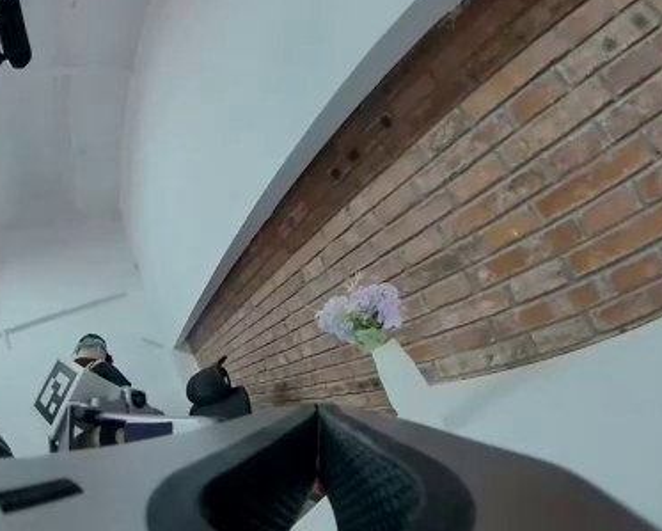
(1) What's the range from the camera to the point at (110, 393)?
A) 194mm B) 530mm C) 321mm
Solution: A
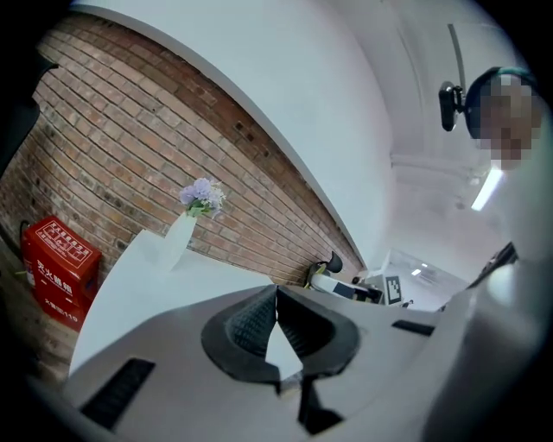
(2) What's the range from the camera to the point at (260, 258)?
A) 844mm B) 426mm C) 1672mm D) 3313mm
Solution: A
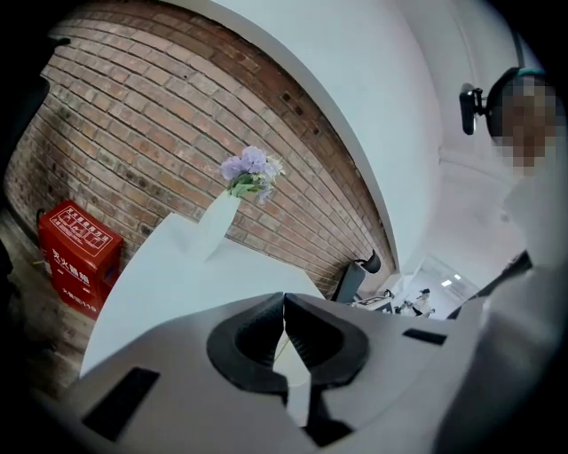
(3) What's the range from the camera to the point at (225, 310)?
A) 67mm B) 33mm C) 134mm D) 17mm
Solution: A
